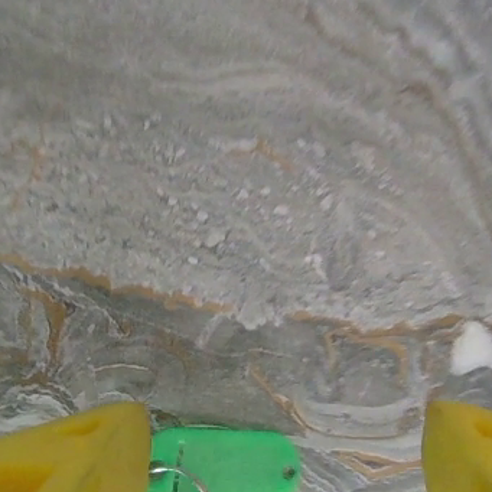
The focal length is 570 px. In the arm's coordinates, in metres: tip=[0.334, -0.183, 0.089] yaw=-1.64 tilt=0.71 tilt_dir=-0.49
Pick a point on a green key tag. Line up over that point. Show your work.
Green key tag: at (247, 471)
Spot straight below the gripper: (200, 391)
Gap right in the picture ≈ 0.014 m
Gap up in the picture ≈ -0.022 m
Picture right, in the arm's axes = (cos(yaw), sin(yaw)) = (cos(-1.64), sin(-1.64)) = (-0.069, -0.998)
Picture up, in the arm's axes = (-sin(yaw), cos(yaw)) = (0.998, -0.069)
Move = gap right × picture right + gap up × picture up = 0.014 × (-0.069, -0.998) + (-0.022) × (0.998, -0.069) = (-0.023, -0.012) m
Target = tip + move = (0.334, -0.183) + (-0.023, -0.012) = (0.311, -0.195) m
Length of the move = √((-0.023)² + (-0.012)²) = 0.026 m
Lined up already (within 0.02 m)? 0.026 ≥ 0.02, so no
